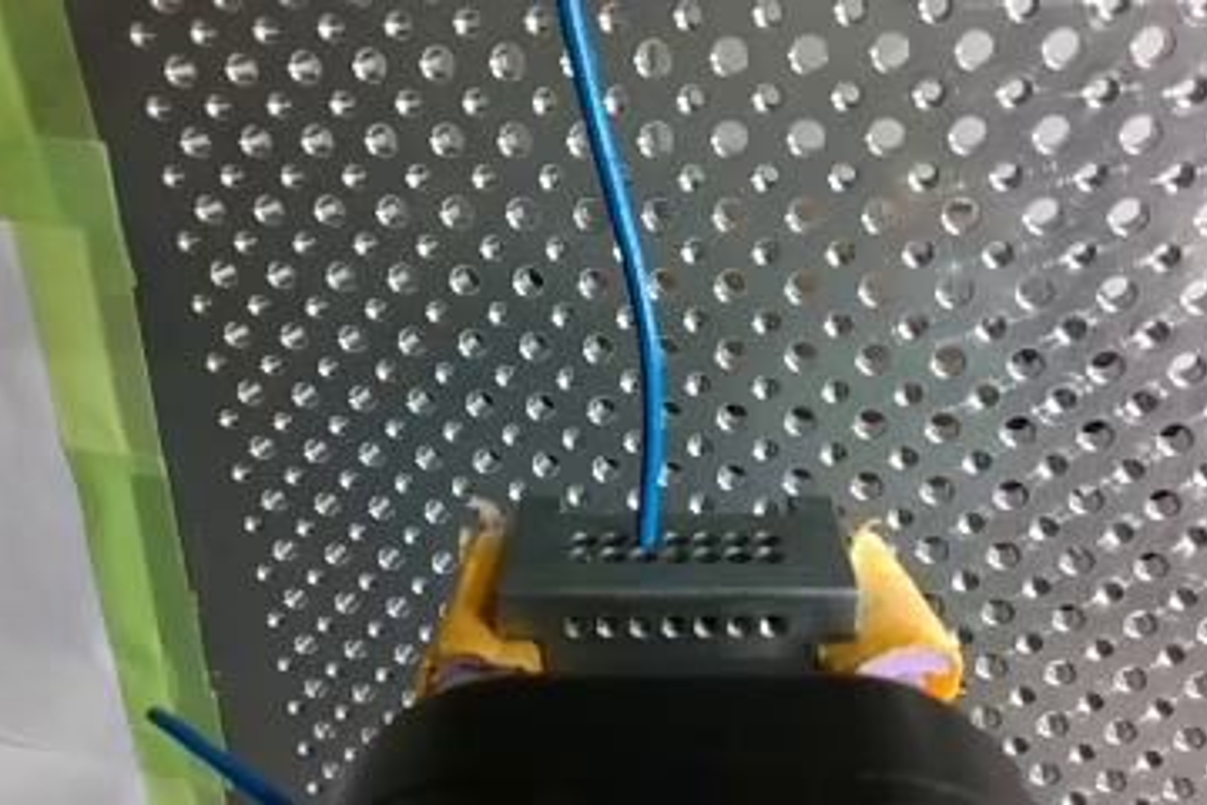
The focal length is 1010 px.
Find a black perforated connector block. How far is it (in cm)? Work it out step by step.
Position in the image: (725, 602)
Edges: (497, 586), (853, 586)
Apparent span = 853 − 497 = 356 px
Physical span ≈ 4.1 cm
Distance = focal length × physical span ÷ apparent span = 1010 × 4.1 ÷ 356 = 11.6 cm
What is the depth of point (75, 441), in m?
0.36
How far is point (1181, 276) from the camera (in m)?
0.26
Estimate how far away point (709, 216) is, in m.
0.28
